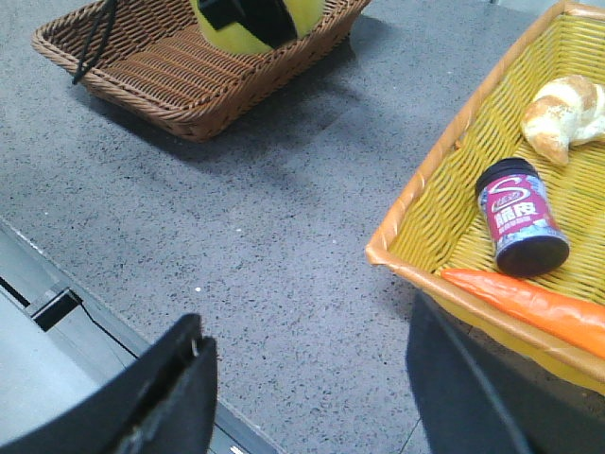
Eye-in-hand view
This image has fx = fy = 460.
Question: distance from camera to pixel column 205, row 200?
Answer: 414 mm

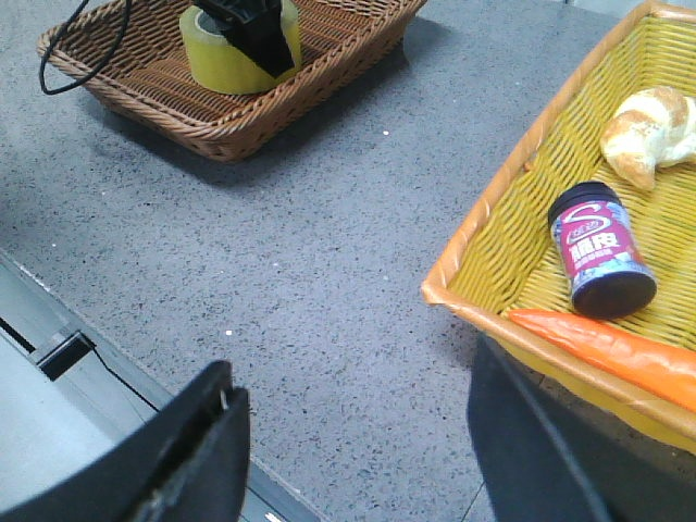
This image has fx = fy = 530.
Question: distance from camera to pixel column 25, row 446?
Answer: 1114 mm

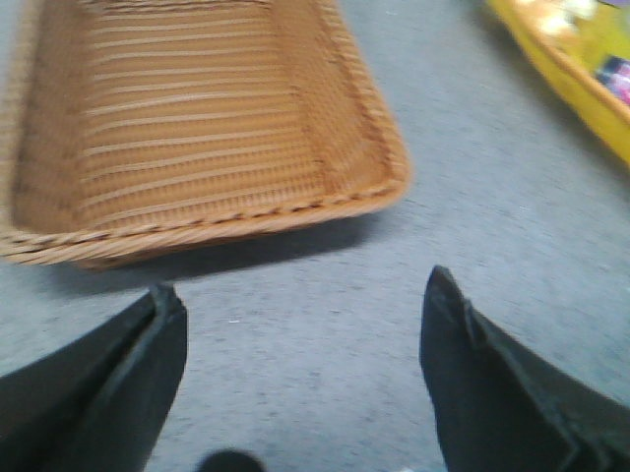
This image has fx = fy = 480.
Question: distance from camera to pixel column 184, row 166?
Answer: 352 mm

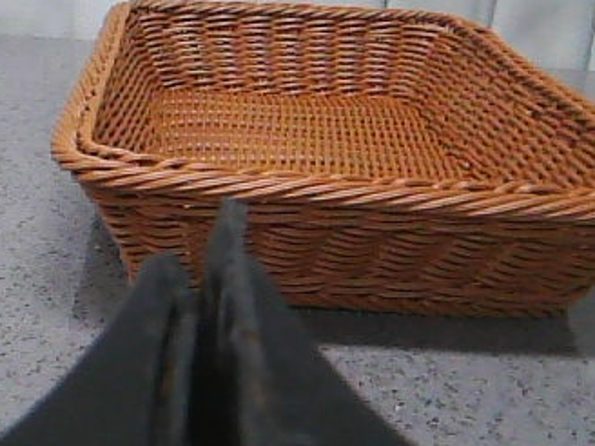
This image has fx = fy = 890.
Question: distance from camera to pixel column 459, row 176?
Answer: 486 mm

